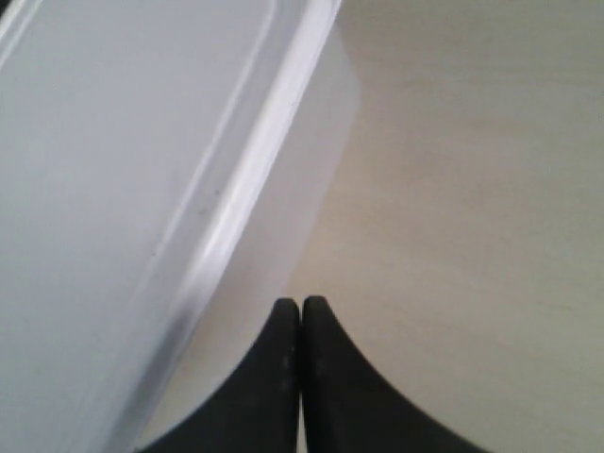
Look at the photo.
Find the distance between point (90, 100) and the camera.
Answer: 15.3 cm
When you look at this picture and think about how far things are from the camera, which would you say is nearer, point (420, 41) or point (430, 261)?
Answer: point (430, 261)
Tell me how far it is between point (90, 100) and point (411, 110).
Answer: 11.4 cm
Out of point (260, 337) and point (138, 292), which is closer in?
Answer: point (260, 337)
